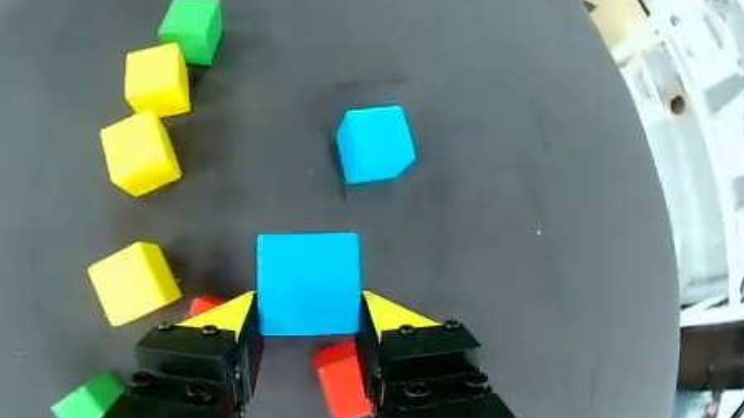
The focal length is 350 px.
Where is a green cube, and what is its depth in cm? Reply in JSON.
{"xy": [190, 23], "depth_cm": 17.5}
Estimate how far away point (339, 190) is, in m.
0.19
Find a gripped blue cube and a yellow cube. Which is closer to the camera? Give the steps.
Gripped blue cube: pixel (308, 273), depth: about 9.5 cm
Yellow cube: pixel (133, 280), depth: about 13.1 cm
Compare the depths: 9.5 < 13.1
Answer: gripped blue cube
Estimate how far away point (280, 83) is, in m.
0.20
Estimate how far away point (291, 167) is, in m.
0.19
